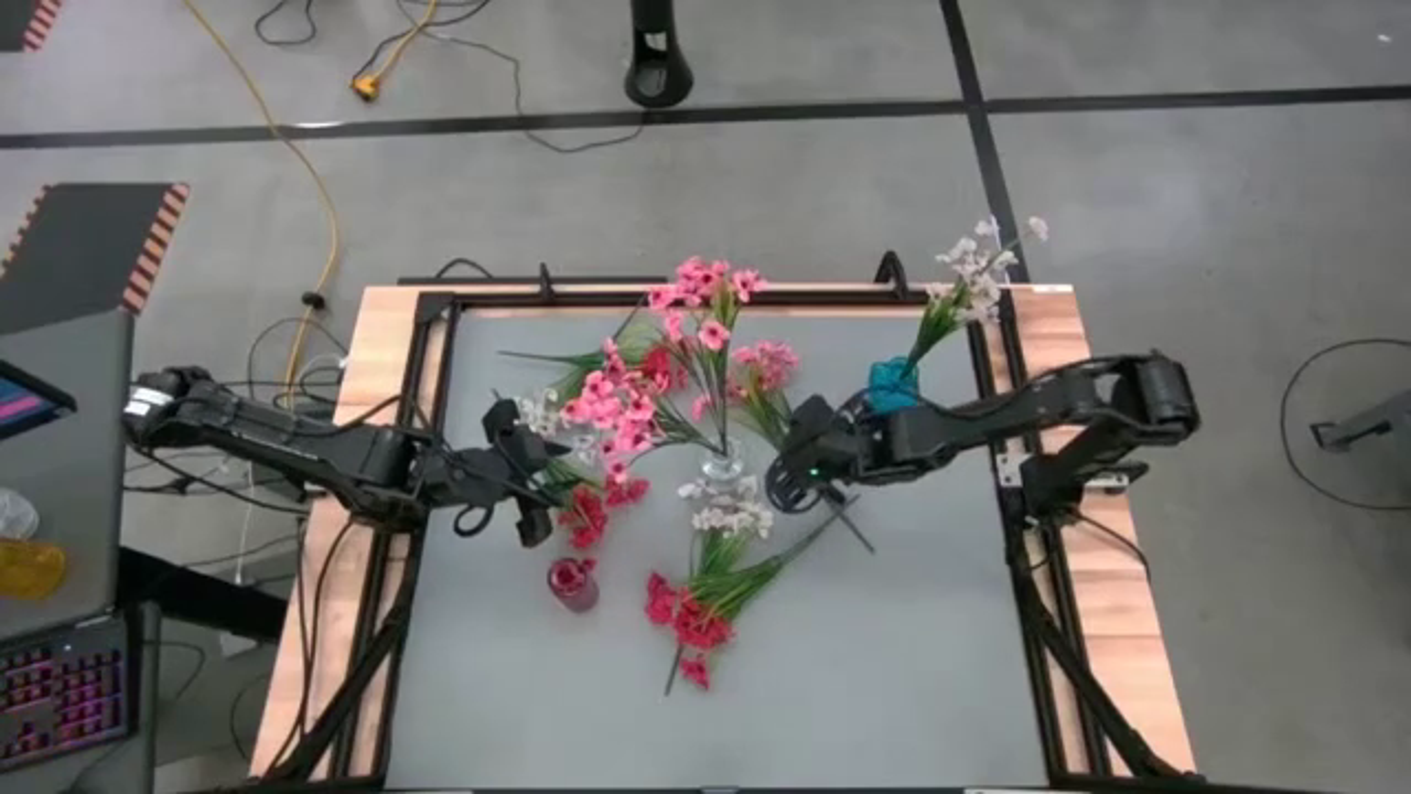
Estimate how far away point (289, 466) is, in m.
0.841
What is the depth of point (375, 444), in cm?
75.6
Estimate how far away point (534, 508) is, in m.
0.841
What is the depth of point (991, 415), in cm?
72.7
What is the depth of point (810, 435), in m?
0.805
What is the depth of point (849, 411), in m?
0.948
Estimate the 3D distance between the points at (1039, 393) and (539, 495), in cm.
57.5
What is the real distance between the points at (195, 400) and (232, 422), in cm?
4.2
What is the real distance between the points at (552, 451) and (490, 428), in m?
0.084
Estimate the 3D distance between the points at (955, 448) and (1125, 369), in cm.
18.3
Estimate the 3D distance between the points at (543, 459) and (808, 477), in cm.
34.8
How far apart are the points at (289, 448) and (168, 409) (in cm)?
15.1
